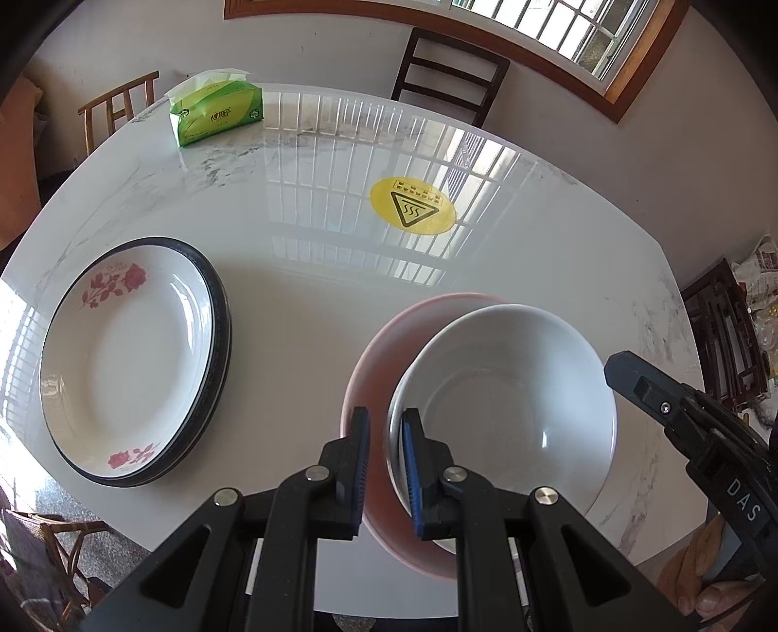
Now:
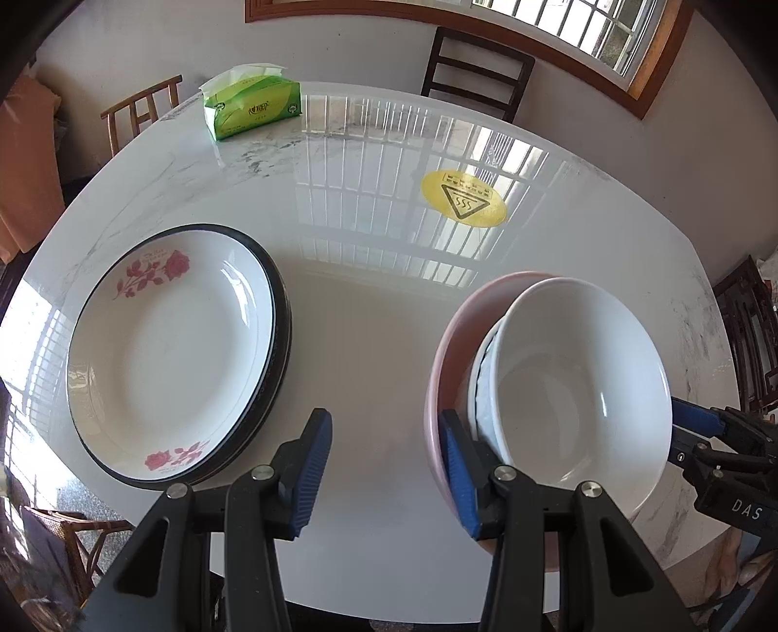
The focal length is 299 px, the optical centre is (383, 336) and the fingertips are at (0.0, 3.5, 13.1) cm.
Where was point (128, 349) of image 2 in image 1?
[93, 356]
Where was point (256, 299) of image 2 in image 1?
[200, 312]
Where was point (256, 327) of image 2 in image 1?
[200, 339]
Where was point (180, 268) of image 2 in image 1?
[138, 280]
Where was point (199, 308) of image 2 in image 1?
[153, 320]
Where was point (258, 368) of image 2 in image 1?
[199, 376]
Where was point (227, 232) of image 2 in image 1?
[178, 247]
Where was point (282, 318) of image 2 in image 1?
[222, 330]
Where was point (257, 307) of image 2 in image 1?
[201, 320]
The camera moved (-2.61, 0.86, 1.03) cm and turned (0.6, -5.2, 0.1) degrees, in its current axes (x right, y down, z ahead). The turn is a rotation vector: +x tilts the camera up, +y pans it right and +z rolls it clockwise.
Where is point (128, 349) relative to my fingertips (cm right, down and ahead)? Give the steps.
Match in image 1: (93, 356)
Lens distortion: too large to triangulate
Depth ≈ 15.5 cm
Right of the camera ≈ -18.2 cm
Down from the camera ≈ 0.9 cm
Offset = (right, down, depth) - fingertips = (-18.2, 0.9, 15.5) - (0.0, 3.5, 13.1) = (-18.2, -2.6, 2.4) cm
Between the fingers? no
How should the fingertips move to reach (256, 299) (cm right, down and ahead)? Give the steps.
Match in image 1: (200, 312)
Lens distortion: too large to triangulate
Depth ≈ 16.4 cm
Right of the camera ≈ -7.5 cm
Down from the camera ≈ -2.2 cm
Offset = (right, down, depth) - fingertips = (-7.5, -2.2, 16.4) - (0.0, 3.5, 13.1) = (-7.5, -5.7, 3.3) cm
Between the fingers? no
